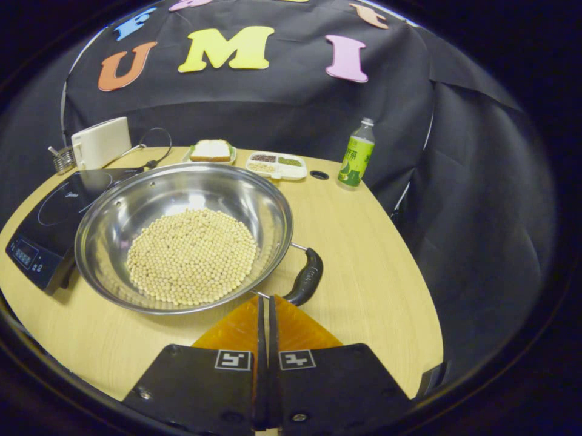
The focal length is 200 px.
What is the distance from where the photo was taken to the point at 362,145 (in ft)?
1.358

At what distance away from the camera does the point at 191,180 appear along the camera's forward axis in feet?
0.958

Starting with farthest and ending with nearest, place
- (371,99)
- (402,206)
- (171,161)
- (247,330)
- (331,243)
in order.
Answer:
(402,206) → (371,99) → (171,161) → (331,243) → (247,330)

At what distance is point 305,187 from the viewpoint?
46.4 cm

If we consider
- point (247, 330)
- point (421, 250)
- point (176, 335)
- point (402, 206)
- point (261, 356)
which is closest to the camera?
point (261, 356)

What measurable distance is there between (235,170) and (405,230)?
0.897 metres

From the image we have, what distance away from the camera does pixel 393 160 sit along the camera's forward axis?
0.778m

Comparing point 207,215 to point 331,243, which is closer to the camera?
point 207,215

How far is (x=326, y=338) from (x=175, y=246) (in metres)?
0.222

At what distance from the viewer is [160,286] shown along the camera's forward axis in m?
0.171

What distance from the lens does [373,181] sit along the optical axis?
0.844 meters

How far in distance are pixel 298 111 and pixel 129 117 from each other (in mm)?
720

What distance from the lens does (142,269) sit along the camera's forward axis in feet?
0.594

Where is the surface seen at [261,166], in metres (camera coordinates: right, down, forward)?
(-0.075, -0.157, 0.498)

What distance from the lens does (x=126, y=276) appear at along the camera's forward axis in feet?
0.532

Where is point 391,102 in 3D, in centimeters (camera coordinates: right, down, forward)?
(45.3, -55.2, 60.9)

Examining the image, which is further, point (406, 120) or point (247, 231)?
point (406, 120)

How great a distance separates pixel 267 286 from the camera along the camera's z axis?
0.228m

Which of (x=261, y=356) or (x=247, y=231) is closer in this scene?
(x=261, y=356)

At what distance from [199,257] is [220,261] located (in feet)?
0.096

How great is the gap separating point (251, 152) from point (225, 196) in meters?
0.367

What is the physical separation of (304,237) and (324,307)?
13.6 cm

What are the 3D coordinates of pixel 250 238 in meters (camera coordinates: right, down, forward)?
(-0.055, 0.032, 0.258)
